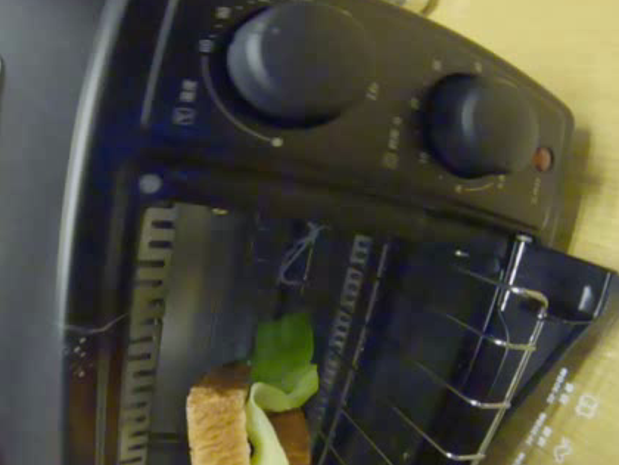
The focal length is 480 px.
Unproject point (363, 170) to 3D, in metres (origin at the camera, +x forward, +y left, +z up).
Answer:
(0.129, -0.015, 0.020)

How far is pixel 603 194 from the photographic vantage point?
7.11 inches

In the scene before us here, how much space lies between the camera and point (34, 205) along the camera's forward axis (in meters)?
0.504

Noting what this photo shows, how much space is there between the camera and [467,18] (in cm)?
26.7

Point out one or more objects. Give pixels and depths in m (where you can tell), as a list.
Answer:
- wire rack [425, 414]
- black toaster oven [322, 148]: 0.123 m

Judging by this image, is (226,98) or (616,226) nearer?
(226,98)

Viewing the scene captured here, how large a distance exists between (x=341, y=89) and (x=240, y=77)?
23 mm

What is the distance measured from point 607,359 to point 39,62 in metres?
0.644

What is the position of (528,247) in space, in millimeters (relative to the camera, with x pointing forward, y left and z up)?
(158, -79, -2)

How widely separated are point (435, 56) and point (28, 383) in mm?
601

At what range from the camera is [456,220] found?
14.9cm

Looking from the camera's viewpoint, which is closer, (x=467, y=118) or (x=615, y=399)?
(x=467, y=118)

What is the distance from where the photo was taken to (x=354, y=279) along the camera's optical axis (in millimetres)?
255

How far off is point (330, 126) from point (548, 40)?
0.179 m

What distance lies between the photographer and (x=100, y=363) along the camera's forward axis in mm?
108

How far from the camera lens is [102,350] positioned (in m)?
0.108

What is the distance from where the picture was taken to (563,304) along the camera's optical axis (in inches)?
5.83

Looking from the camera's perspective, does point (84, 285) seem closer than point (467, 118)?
Yes
